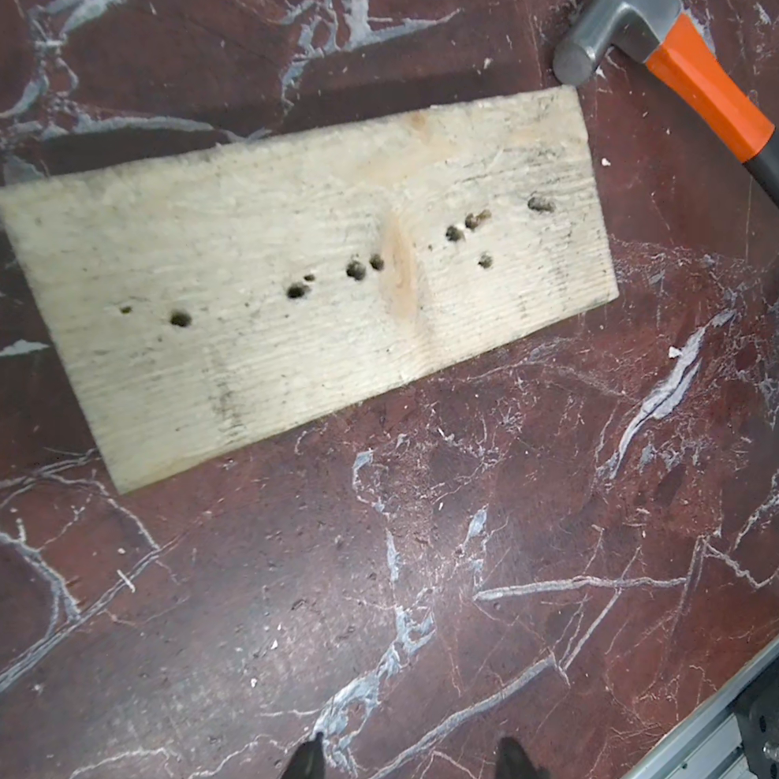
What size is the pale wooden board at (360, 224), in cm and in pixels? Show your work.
True span ≈ 20.1 cm
Opposite edges: (54, 344), (587, 136)
Apparent span = √((587 − 54)² + (344 − 136)²) = 572 px
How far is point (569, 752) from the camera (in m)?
0.282
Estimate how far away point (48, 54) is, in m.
0.169
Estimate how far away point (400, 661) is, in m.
0.236
